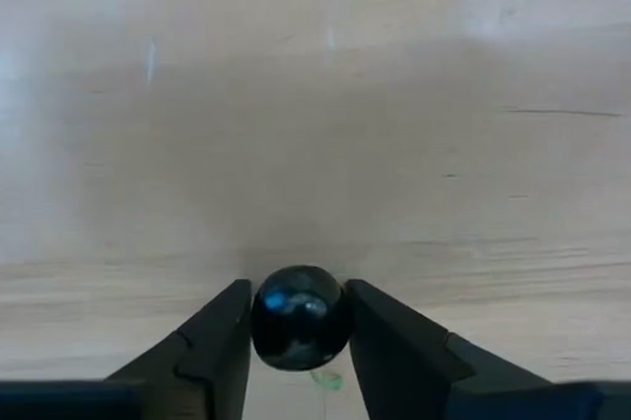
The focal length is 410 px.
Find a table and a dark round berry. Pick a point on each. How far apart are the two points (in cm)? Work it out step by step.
Table: pixel (52, 150), depth ≈ 9.0 cm
Dark round berry: pixel (299, 313), depth ≈ 9.1 cm
Gap across the image ≈ 6.6 cm
Depth gap = 9.1 - 9.0 = 0.1 cm
Total distance = sqrt(gap across the image^2 + depth gap^2) = sqrt(6.6^2 + 0.1^2) = 6.6 cm
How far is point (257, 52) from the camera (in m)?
0.079
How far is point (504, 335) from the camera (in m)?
0.120
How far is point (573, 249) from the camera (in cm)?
10.3
